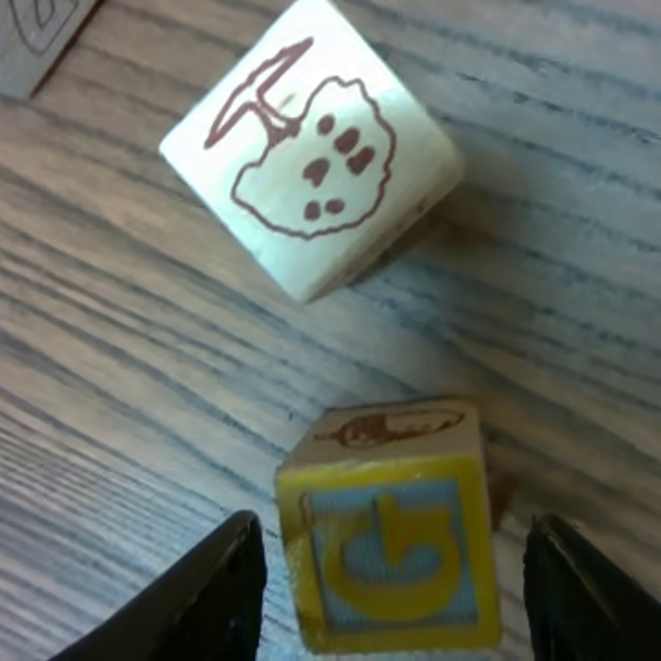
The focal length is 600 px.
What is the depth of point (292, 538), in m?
0.09
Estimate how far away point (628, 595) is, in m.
0.07
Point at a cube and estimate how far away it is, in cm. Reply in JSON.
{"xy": [316, 158], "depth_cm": 7.8}
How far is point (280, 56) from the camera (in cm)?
7.7
